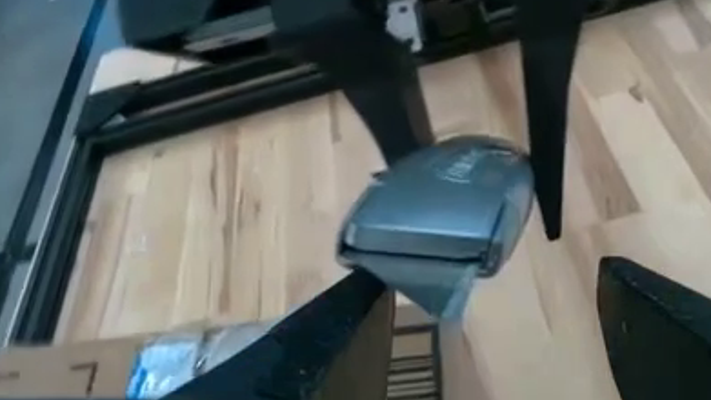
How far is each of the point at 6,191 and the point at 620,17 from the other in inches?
90.82

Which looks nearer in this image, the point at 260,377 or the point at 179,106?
the point at 260,377

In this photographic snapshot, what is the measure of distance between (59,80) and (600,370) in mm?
2802

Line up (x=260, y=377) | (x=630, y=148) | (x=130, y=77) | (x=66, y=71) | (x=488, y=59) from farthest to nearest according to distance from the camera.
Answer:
1. (x=66, y=71)
2. (x=130, y=77)
3. (x=488, y=59)
4. (x=630, y=148)
5. (x=260, y=377)

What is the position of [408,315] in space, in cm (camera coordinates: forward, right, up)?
(23.2, 2.1, -4.5)

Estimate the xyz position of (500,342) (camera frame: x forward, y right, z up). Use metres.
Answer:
(0.370, 0.094, -0.092)

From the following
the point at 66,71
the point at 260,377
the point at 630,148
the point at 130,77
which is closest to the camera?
the point at 260,377

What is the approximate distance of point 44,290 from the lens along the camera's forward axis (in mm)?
516

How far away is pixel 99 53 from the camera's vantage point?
275.5 cm

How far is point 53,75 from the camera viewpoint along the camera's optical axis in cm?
274.6

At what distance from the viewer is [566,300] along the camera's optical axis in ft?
1.220

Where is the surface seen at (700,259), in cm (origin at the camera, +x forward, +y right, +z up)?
(35.6, 22.6, -3.9)

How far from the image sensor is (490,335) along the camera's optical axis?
376 mm

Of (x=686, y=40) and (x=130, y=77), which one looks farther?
(x=130, y=77)

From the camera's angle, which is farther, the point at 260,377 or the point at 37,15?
the point at 37,15

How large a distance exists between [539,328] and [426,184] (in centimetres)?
29.9

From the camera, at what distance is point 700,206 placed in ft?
1.241

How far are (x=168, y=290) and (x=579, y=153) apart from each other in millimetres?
339

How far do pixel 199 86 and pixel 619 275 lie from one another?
589 mm

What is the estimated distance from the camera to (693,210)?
37.8cm

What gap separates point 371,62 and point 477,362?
25.9 centimetres

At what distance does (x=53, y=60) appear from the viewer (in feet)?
9.284

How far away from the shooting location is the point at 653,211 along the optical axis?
0.388 m
